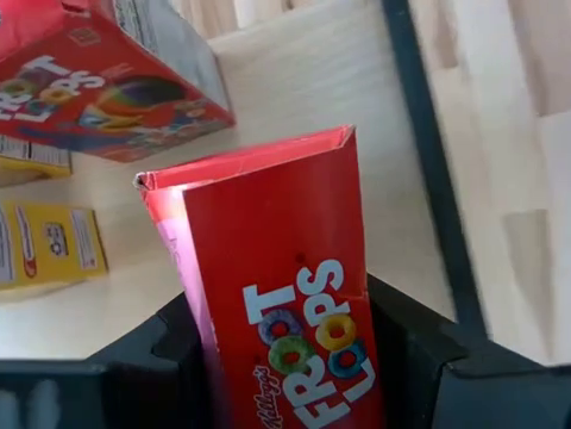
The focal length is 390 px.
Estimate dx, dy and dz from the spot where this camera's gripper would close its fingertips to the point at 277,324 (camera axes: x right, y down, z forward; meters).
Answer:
(-0.003, -0.001, -0.043)

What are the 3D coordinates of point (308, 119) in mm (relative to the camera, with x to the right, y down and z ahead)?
(12, -49, 202)

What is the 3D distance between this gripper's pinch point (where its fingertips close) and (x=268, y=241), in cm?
4.8

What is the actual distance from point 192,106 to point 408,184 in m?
0.109

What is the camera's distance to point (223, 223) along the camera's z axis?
6.2 cm

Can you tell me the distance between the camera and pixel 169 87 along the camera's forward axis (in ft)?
0.470

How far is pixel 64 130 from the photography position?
0.496 ft

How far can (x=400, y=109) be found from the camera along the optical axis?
7.63 inches

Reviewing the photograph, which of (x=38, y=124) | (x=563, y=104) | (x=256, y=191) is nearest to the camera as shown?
(x=256, y=191)

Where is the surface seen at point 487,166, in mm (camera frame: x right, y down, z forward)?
(161, -39, 321)

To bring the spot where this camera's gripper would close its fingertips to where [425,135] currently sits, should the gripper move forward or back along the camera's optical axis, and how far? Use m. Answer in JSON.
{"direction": "forward", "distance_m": 0.045}

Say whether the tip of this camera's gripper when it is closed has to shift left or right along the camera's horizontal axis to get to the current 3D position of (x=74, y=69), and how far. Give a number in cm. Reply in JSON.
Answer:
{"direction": "left", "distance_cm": 6.7}

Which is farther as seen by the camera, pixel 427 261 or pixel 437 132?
pixel 427 261

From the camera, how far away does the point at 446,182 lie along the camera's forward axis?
0.496 feet

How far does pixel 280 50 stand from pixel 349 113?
0.051m

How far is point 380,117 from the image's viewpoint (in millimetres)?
195

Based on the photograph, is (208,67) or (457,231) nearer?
(457,231)

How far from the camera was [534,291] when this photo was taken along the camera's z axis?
1.024ft

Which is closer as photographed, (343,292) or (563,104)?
(343,292)

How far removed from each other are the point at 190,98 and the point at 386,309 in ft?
0.393

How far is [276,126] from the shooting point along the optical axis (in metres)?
0.205

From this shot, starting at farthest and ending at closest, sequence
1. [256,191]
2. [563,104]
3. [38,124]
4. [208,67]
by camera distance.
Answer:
[563,104]
[208,67]
[38,124]
[256,191]

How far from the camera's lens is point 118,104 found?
0.143 m

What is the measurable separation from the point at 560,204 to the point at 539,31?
0.444 ft

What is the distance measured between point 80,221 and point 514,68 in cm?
33.8

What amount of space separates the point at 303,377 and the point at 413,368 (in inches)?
0.76

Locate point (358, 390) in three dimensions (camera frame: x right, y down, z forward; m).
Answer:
(0.014, 0.033, 0.073)
